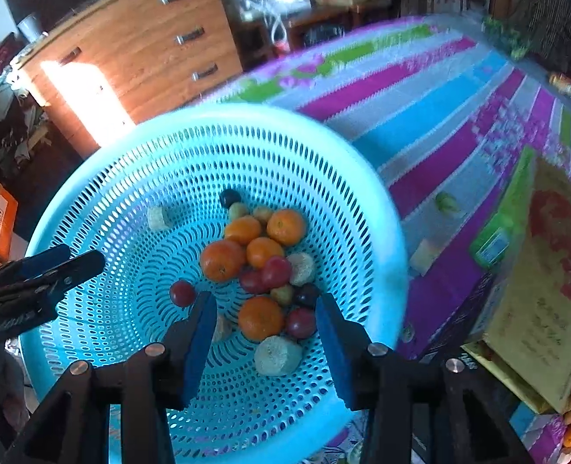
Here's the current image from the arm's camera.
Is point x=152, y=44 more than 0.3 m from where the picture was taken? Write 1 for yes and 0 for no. 1
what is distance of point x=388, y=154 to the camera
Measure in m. 0.34 m.
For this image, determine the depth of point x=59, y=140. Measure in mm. 682 mm.
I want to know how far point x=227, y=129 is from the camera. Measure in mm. 275 mm.
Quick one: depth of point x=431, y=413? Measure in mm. 58 mm.
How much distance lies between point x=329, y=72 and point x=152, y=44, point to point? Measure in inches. 27 in.
